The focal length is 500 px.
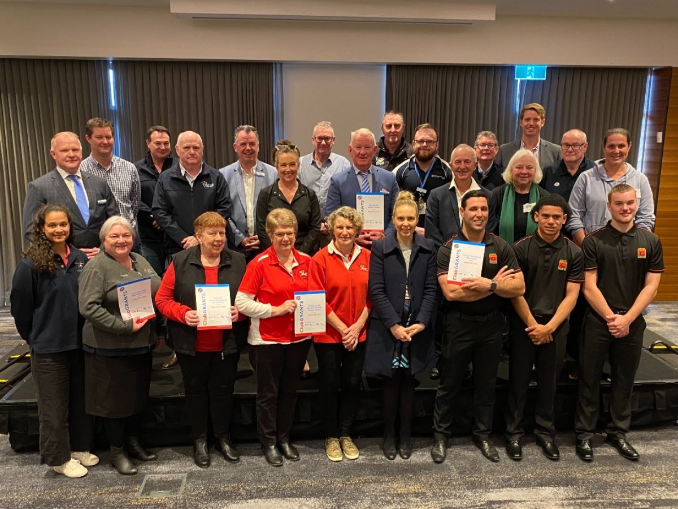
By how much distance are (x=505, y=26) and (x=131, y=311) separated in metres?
5.11

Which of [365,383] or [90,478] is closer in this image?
[90,478]

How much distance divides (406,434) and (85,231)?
2430 millimetres

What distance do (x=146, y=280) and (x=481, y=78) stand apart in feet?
15.4

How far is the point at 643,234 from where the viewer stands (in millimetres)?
2949

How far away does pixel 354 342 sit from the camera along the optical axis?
287 cm

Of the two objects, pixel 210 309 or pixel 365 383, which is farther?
pixel 365 383

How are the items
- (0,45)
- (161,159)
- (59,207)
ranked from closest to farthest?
(59,207), (161,159), (0,45)

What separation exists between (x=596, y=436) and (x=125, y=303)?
3074mm

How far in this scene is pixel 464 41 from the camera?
564cm

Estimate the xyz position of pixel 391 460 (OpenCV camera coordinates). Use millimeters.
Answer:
(319, 1242, 3033)

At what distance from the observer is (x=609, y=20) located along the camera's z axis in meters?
5.77

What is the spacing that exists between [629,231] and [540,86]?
143 inches

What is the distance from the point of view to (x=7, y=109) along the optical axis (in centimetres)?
564

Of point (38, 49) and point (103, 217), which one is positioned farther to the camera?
point (38, 49)

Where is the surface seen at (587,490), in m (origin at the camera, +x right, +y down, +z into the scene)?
(1.37, 1.30, 2.77)

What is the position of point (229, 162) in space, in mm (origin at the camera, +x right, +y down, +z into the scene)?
(-1288, -1076, 5883)

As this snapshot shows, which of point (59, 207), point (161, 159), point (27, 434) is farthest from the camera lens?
point (161, 159)

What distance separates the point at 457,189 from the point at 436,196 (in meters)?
0.16

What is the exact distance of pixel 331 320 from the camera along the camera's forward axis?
9.26 feet

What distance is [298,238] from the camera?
11.3 ft

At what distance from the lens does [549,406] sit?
10.1 feet

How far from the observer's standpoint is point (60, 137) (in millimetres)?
3219
